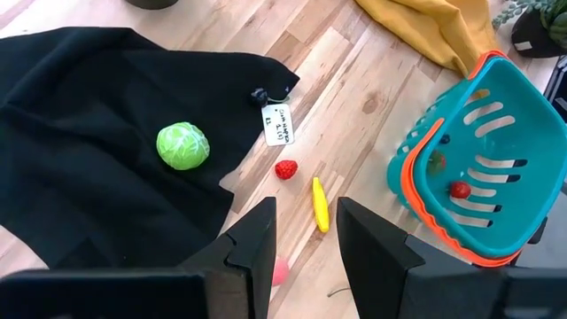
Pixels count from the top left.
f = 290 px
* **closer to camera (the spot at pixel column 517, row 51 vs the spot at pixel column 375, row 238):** The spot at pixel column 375, row 238.
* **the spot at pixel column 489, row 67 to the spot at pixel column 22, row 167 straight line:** 49cm.
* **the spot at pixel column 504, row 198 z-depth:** 37cm.
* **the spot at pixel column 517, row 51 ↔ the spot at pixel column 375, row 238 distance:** 60cm.
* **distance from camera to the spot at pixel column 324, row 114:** 38cm.
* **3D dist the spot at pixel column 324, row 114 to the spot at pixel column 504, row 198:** 26cm.
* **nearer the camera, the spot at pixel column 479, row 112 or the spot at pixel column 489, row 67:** The spot at pixel column 489, row 67.
